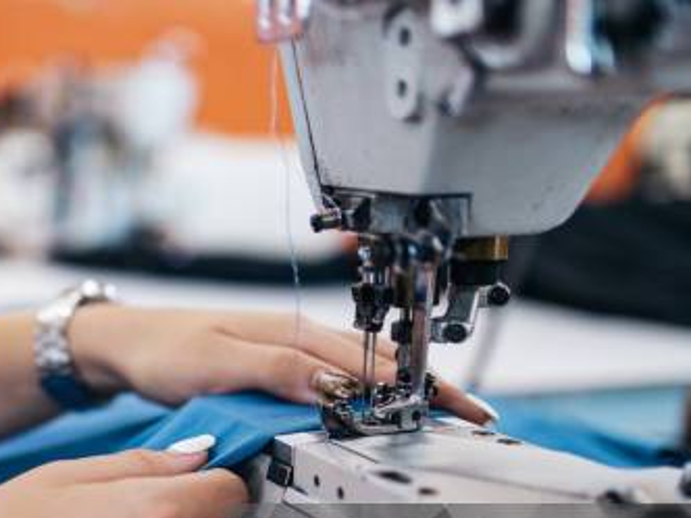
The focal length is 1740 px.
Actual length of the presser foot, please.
approximately 3.8cm
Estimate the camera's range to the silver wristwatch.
approximately 76.4cm
